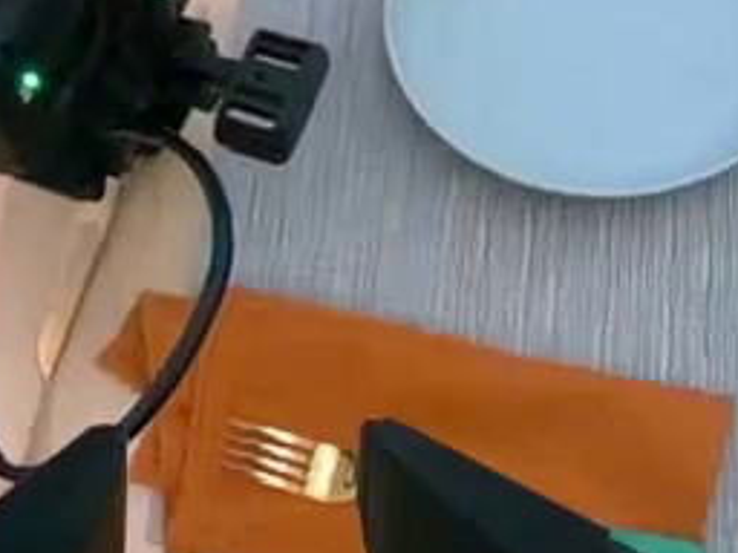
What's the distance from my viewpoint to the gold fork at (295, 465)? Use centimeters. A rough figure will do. 42cm
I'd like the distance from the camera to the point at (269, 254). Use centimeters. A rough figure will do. 47cm
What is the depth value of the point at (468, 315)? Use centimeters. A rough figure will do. 46cm
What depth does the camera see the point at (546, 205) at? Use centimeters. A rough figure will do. 48cm
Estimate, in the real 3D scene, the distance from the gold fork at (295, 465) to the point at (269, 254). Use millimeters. 108mm
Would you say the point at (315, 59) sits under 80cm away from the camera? Yes
